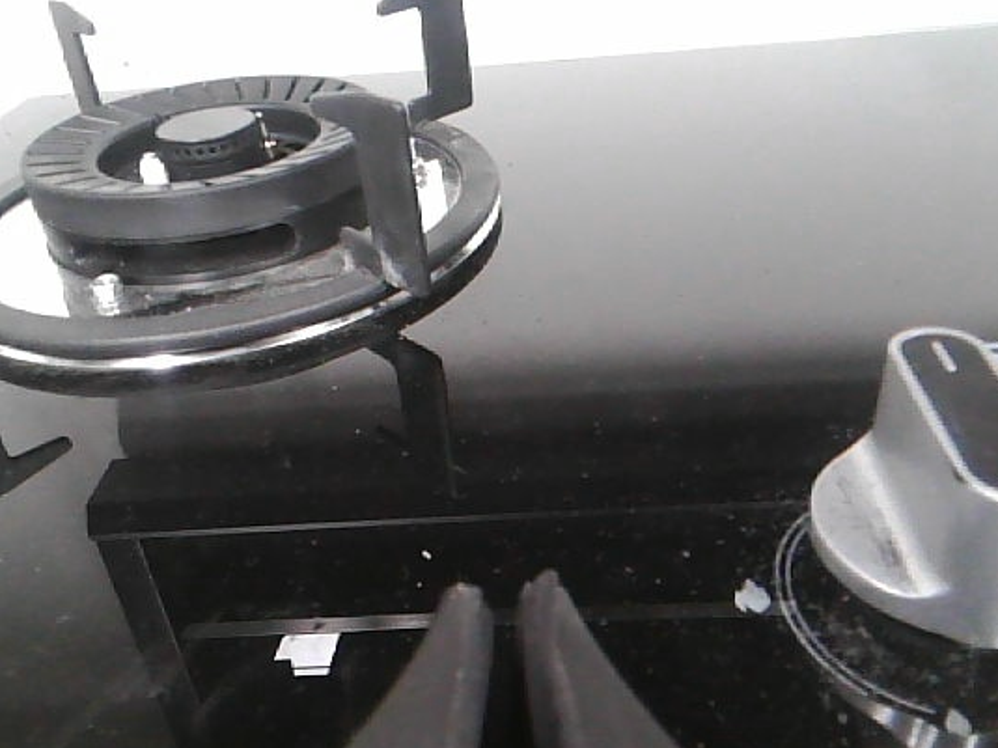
(1) From the wrist camera view, how far is the silver knob at (952, 487) from the fingertips? [cm] A rough figure will do.
Solution: around 7 cm
